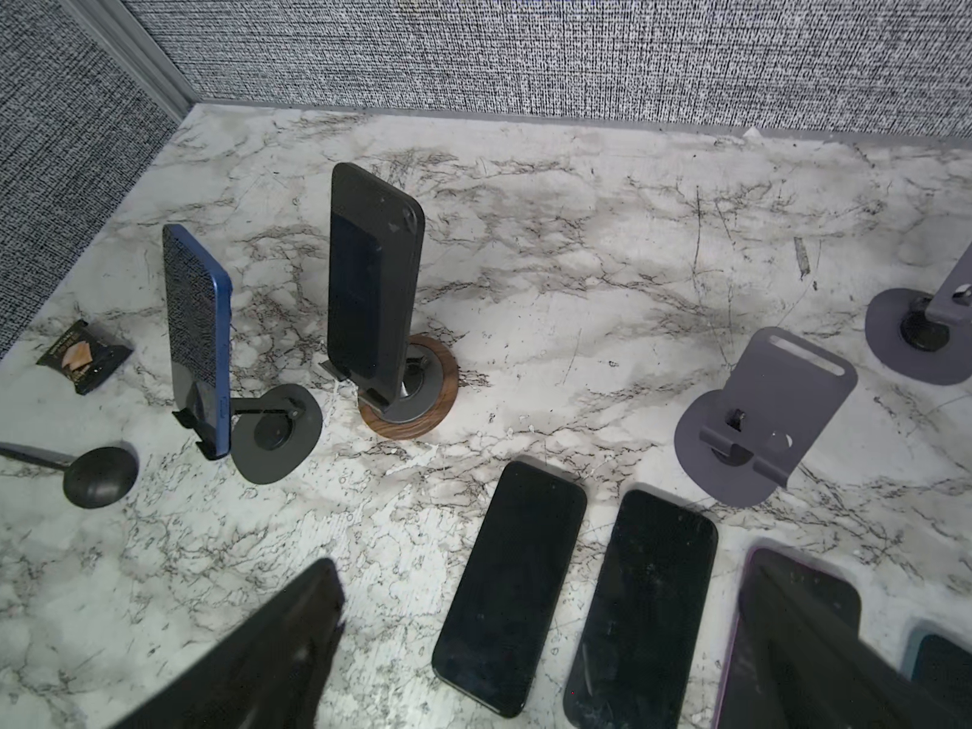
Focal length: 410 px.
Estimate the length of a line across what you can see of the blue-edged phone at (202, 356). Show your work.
Actual size: about 15.1 cm
Edge pixels: (195, 238), (209, 457)
Size in pixels = sqrt((209 - 195)^2 + (457 - 238)^2) = 219 px
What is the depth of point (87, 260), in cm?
49.9
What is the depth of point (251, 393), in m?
0.40
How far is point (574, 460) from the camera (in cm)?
34.1
